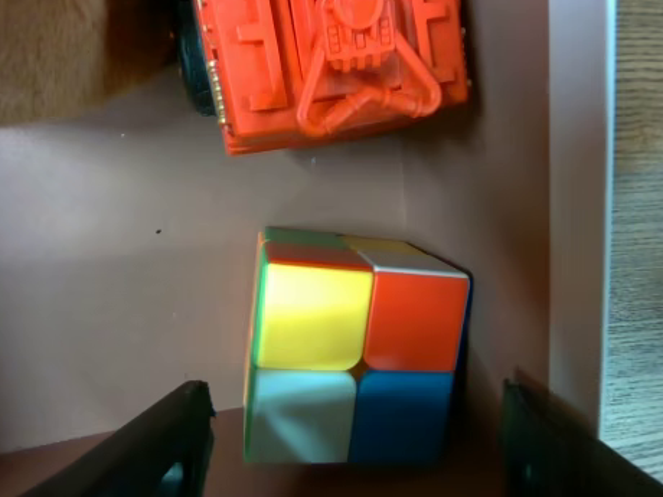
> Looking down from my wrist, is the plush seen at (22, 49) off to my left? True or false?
True
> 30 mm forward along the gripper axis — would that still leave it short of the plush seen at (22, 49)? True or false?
False
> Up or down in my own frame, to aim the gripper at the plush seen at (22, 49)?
up
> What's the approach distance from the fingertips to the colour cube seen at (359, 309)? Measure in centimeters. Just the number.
1.5
